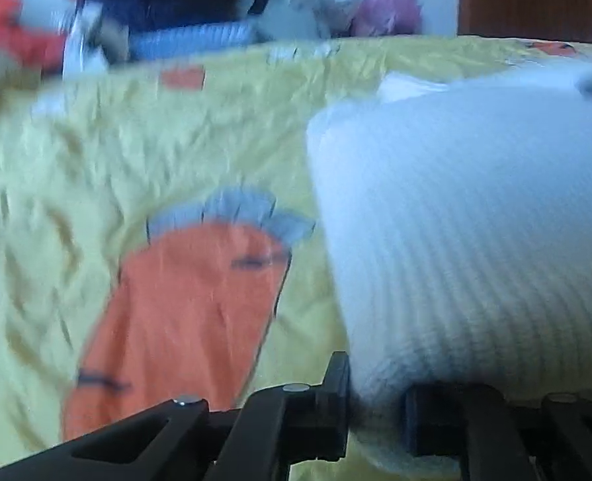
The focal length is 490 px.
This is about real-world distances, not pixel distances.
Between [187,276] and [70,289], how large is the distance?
6.3cm

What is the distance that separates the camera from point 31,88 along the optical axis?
1.976 ft

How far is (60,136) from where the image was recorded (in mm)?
381

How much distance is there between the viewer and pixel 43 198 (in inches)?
12.25

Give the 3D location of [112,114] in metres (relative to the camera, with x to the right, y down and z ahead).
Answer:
(-0.179, -0.120, 0.442)

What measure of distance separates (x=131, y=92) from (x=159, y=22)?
111.3 cm

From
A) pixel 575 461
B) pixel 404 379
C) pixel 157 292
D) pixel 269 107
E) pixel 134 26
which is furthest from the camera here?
pixel 134 26

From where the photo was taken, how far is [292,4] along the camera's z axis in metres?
1.689

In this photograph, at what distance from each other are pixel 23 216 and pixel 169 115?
181mm

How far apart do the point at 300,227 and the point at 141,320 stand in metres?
0.088

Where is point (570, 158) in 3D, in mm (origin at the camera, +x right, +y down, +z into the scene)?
(101, -31, 161)

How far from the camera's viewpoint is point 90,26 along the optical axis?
71.8 centimetres

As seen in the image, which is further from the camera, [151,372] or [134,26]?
[134,26]

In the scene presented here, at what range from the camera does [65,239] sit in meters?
0.264

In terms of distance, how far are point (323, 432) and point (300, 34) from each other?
1775 millimetres

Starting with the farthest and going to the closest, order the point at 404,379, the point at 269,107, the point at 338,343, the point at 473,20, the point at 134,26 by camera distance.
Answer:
the point at 473,20 > the point at 134,26 > the point at 269,107 > the point at 338,343 > the point at 404,379

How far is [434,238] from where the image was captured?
132 millimetres

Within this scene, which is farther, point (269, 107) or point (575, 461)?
point (269, 107)

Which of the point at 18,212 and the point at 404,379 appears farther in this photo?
the point at 18,212

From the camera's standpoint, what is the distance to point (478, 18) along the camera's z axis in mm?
2044

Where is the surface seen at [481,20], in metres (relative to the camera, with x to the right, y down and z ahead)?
(0.849, -1.051, 2.050)

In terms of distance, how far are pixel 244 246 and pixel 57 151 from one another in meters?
0.225

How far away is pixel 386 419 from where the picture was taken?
0.349 ft
